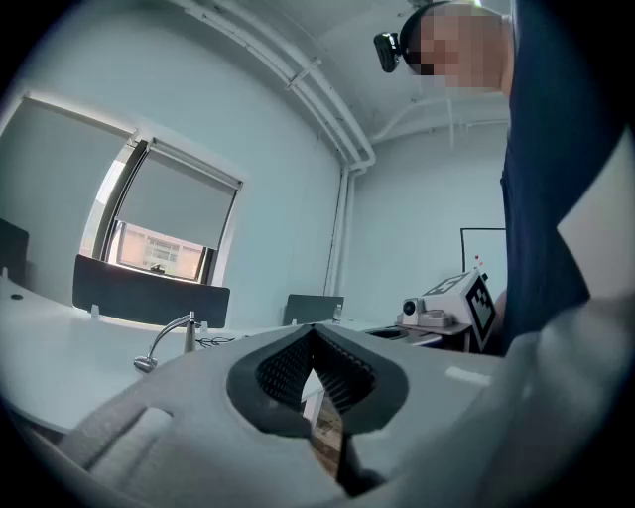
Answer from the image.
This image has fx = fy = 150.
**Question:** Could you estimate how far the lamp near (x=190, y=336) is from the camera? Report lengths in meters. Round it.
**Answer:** about 0.27 m

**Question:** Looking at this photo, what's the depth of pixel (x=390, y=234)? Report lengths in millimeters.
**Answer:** about 1549 mm

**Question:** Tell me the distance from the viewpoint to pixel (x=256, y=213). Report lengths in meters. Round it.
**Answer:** about 0.99 m

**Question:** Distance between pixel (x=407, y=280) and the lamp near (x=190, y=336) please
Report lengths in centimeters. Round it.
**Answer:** about 162 cm

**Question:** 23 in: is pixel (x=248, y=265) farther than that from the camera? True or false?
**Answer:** true

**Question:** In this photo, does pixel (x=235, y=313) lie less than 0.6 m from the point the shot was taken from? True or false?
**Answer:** false

